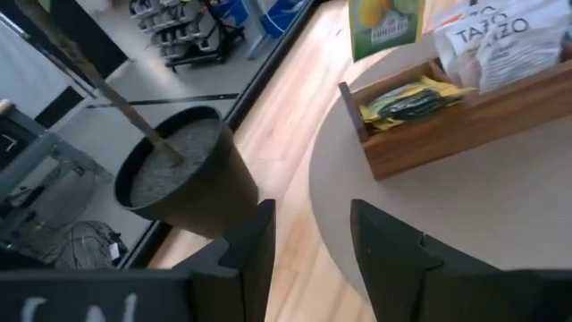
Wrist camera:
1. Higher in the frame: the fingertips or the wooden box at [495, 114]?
The wooden box at [495, 114]
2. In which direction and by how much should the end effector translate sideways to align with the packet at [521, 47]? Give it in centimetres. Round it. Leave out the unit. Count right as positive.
15
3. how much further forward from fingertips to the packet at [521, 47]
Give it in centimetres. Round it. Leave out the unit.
12
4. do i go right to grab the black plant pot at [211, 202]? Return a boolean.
False
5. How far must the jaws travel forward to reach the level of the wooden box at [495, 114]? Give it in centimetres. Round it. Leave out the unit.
12
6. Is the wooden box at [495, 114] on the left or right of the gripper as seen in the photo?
right
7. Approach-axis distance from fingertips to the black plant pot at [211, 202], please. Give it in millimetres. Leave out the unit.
128
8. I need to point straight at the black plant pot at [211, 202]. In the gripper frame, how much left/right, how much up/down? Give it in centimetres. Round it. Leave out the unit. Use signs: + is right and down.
[-8, 6]
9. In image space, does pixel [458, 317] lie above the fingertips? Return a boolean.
False
